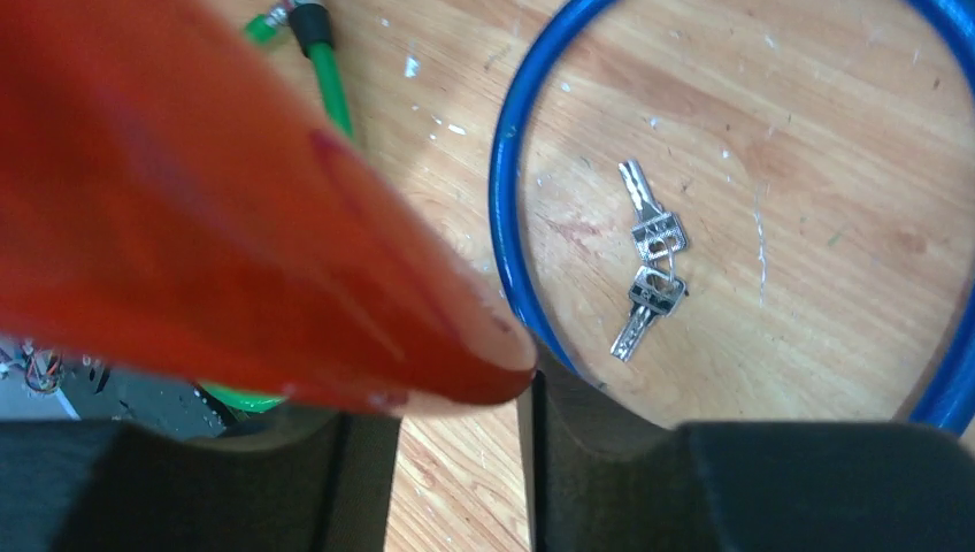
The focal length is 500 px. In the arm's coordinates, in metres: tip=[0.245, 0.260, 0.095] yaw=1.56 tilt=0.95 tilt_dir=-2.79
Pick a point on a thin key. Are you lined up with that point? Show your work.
Thin key: at (640, 315)
Where the gripper would land if it went straight down: (546, 318)
Error right in the picture ≈ 0.040 m
Error up in the picture ≈ 0.003 m
Picture right, in the arm's axes = (cos(yaw), sin(yaw)) = (cos(1.56), sin(1.56)) = (0.011, 1.000)
Picture up, in the arm's axes = (-sin(yaw), cos(yaw)) = (-1.000, 0.011)
Move = error right · picture right + error up · picture up = 0.040 · (0.011, 1.000) + 0.003 · (-1.000, 0.011) = (-0.003, 0.040) m
Target = tip + move = (0.245, 0.260) + (-0.003, 0.040) = (0.242, 0.300) m
Distance to move = √((-0.003)² + 0.040²) = 0.040 m
Lined up (within 0.02 m)? 0.040 ≥ 0.02, so no
